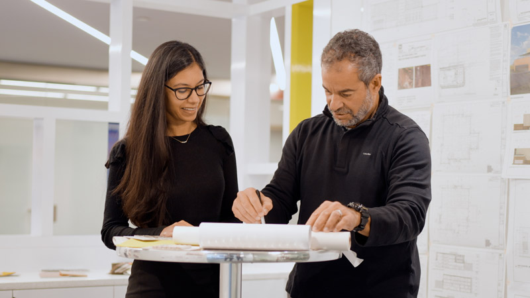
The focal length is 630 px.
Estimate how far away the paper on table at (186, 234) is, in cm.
148.5
